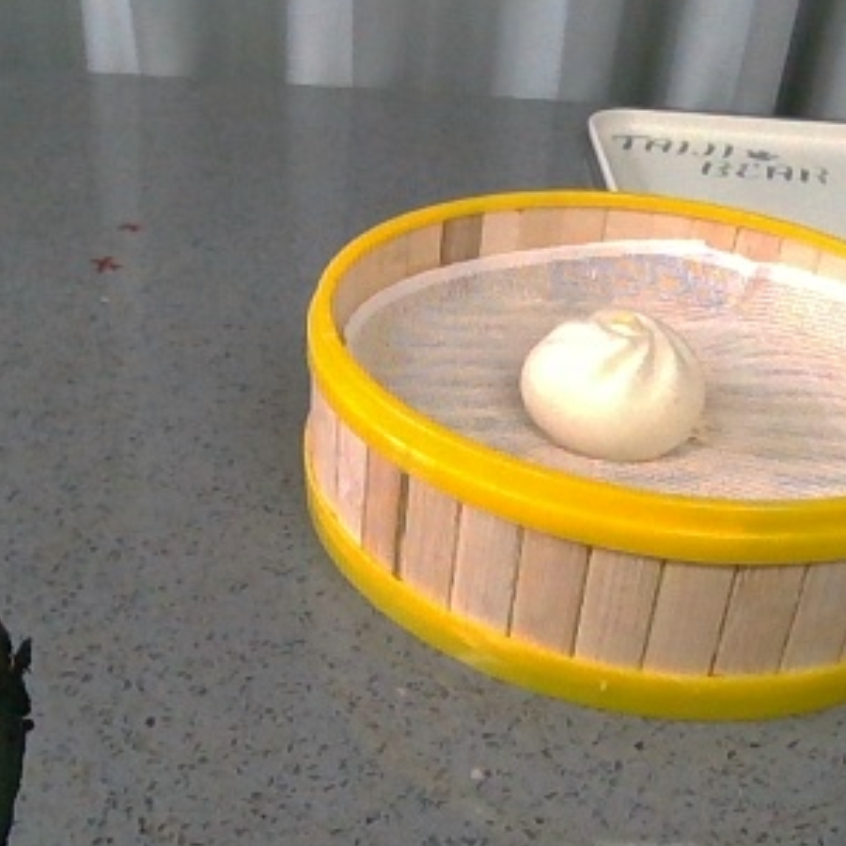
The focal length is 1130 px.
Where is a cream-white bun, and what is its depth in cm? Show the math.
Position in the image: (613, 382)
Endpoints: (520, 386), (703, 386)
Apparent span = 703 - 520 = 183 px
Real span: about 5.7 cm
Distance = focal length * real span / apparent span = 1130 * 5.7 / 183 = 35.2 cm
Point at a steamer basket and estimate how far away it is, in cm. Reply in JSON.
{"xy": [587, 590], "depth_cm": 28.3}
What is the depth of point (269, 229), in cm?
57.1
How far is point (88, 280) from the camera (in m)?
0.51
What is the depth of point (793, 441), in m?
0.37
